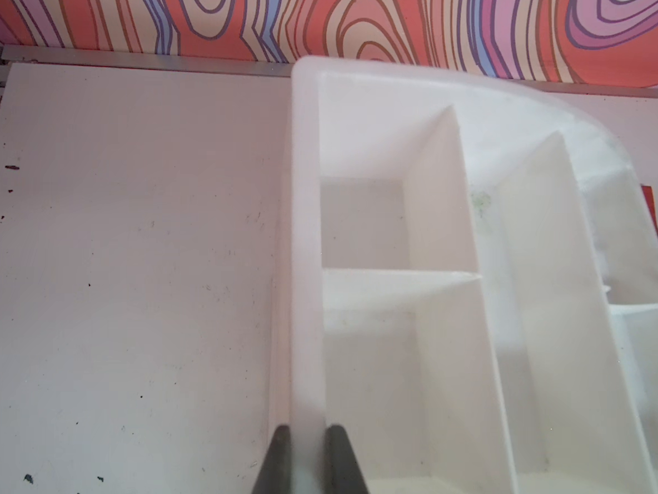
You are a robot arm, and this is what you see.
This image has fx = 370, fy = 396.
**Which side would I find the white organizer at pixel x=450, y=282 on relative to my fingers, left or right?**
right

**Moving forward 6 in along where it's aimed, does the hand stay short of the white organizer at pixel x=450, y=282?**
no

